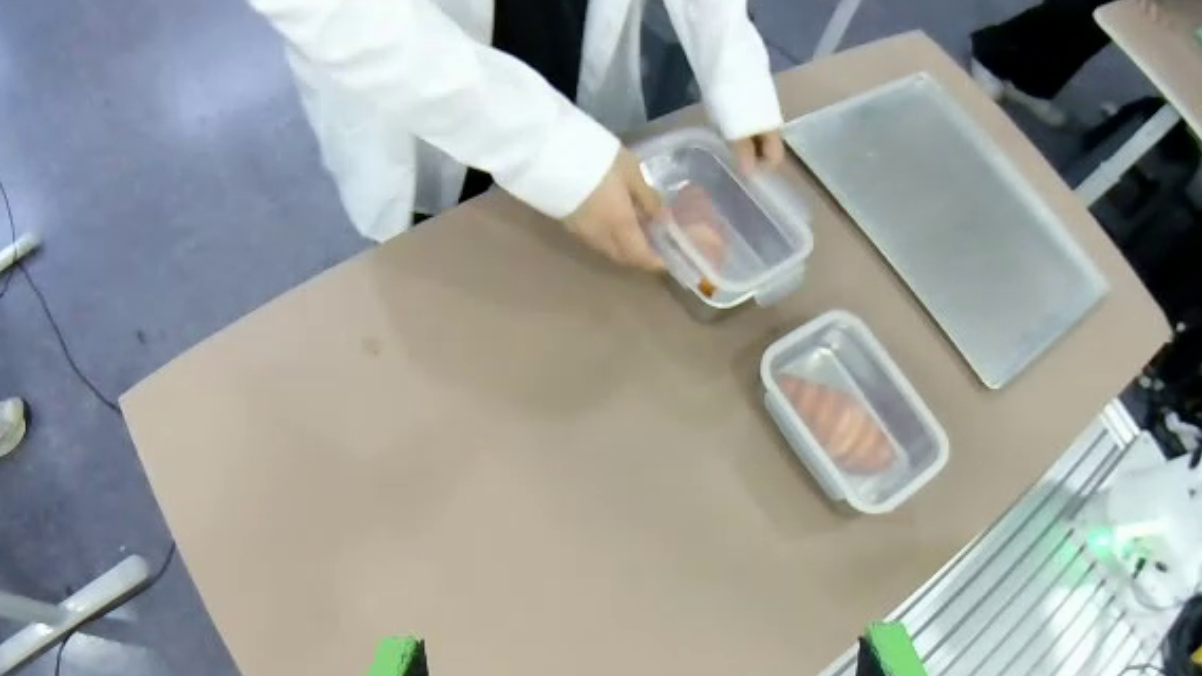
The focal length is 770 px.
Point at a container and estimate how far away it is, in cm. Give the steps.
Location: (852, 417)
Opposite edges: (789, 334), (910, 494)
Apparent span = sqrt((910 - 789)^2 + (494 - 334)^2) = 201 px
Real span: about 19.3 cm
Distance = focal length * real span / apparent span = 770 * 19.3 / 201 = 73.9 cm
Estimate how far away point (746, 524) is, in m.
0.715
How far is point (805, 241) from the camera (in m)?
0.754
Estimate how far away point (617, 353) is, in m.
0.748
